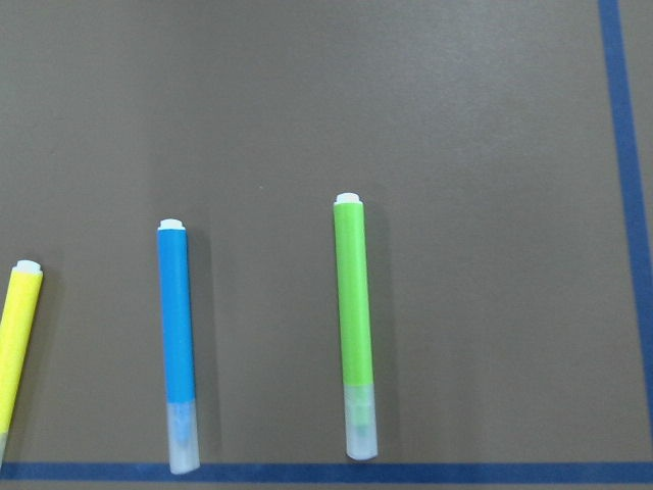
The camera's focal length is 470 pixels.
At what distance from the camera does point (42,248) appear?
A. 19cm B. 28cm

B

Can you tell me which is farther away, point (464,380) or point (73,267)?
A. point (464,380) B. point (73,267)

B

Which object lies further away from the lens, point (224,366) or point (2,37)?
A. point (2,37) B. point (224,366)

A

